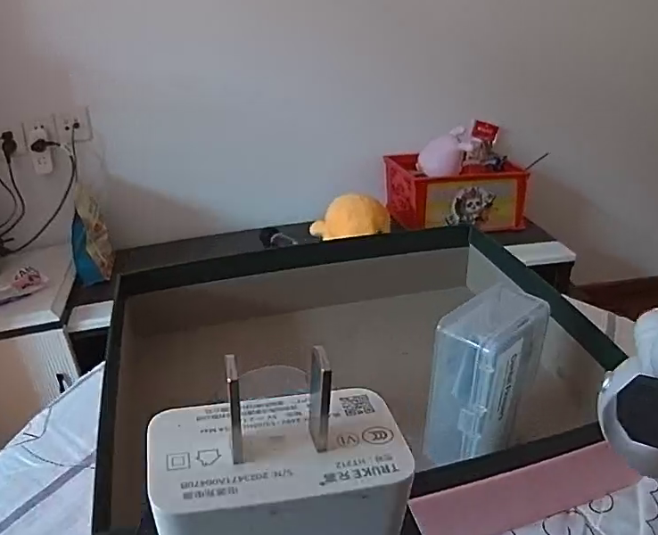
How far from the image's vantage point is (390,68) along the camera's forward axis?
137.9cm

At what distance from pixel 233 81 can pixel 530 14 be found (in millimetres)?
864

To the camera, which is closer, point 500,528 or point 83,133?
point 500,528

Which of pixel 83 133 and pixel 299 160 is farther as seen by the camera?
pixel 299 160

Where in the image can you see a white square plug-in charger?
(280, 484)

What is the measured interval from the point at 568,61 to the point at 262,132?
94.7 cm

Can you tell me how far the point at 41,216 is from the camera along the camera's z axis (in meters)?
1.264

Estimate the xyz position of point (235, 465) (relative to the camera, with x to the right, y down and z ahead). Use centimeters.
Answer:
(-1.3, 2.8, 7.5)

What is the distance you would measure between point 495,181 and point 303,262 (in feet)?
3.397

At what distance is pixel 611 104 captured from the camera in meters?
1.576

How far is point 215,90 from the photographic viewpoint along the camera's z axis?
1293 millimetres

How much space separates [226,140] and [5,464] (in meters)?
1.158

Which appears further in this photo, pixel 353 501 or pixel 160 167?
pixel 160 167

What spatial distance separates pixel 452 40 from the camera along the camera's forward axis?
138.5 centimetres

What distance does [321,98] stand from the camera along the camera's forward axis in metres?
1.367

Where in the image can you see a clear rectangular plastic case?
(485, 377)

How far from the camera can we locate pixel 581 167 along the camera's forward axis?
5.383 feet

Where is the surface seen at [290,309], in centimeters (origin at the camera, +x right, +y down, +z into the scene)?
(-3.0, 3.2, 42.2)

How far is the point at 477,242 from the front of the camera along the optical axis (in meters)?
0.433
